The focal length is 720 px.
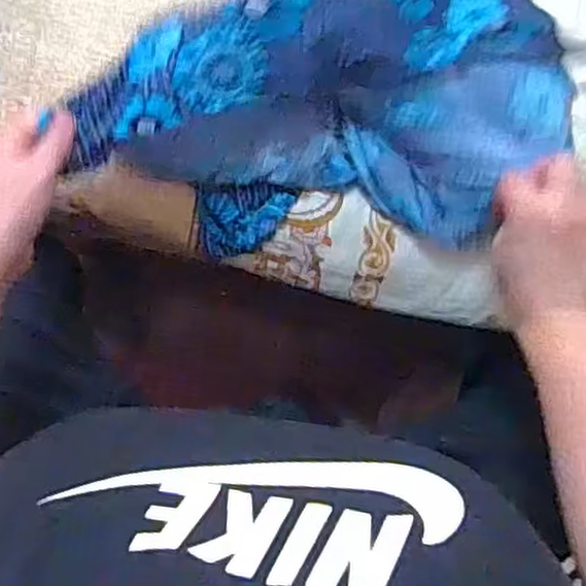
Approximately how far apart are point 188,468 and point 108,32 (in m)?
0.430

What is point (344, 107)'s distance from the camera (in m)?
0.551

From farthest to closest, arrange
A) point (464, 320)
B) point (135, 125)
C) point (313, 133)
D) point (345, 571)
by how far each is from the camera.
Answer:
point (464, 320) → point (313, 133) → point (135, 125) → point (345, 571)

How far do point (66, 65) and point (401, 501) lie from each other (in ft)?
1.498

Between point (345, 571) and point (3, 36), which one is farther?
point (3, 36)

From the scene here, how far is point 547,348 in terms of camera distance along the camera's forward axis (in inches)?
18.97

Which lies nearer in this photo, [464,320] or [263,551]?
[263,551]

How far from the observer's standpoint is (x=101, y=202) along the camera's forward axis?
59.8 centimetres

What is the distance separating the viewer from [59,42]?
574 millimetres

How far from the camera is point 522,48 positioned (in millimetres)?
554

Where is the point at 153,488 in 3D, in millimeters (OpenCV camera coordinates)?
(-52, 72, 274)

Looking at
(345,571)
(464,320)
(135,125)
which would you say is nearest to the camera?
(345,571)

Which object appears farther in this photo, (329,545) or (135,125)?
(135,125)

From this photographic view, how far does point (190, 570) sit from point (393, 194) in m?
0.392

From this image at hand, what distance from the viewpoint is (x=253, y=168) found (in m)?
0.568

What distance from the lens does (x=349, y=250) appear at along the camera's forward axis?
608mm

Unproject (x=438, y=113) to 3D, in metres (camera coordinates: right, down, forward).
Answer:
(0.109, -0.136, 0.546)

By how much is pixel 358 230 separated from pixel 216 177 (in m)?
0.127

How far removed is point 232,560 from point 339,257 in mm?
378

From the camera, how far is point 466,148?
1.794 ft

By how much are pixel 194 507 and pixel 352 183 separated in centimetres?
37.4

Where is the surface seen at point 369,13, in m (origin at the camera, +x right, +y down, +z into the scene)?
(0.056, -0.203, 0.512)

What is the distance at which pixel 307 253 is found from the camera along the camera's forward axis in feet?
2.005
